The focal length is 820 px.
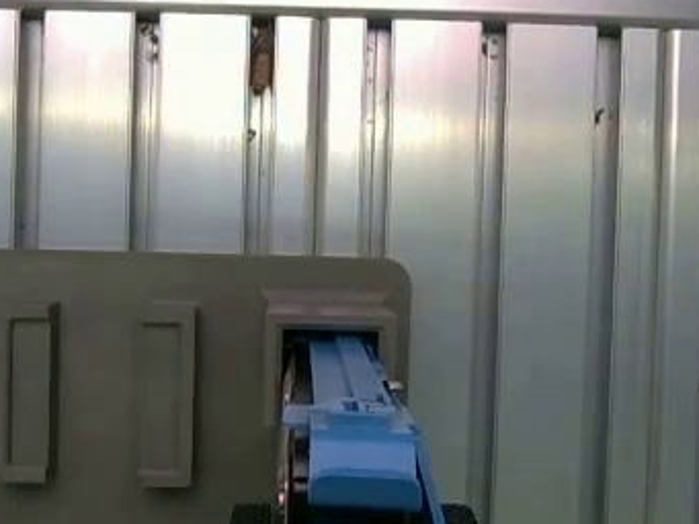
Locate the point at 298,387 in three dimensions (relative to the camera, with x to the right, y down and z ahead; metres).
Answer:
(-0.013, 0.032, 0.209)

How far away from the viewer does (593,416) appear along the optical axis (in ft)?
0.964

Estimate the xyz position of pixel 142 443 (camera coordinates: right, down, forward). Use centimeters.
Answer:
(-6.8, 6.0, 26.6)

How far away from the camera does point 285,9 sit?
27.7 cm

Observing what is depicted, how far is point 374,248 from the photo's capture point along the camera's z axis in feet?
0.936

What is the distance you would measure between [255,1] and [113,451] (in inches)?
6.33

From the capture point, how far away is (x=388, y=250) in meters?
0.284

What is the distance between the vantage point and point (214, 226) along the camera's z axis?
27.9 centimetres

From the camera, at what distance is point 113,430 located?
0.271 meters

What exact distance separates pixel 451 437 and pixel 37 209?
0.164 meters

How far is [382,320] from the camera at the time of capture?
9.48 inches

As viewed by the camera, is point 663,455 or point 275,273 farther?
point 663,455

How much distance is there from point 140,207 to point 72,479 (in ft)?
0.312

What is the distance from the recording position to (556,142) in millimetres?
286

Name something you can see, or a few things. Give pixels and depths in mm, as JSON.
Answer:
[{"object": "ribbed metal table", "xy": [671, 340], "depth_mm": 293}]
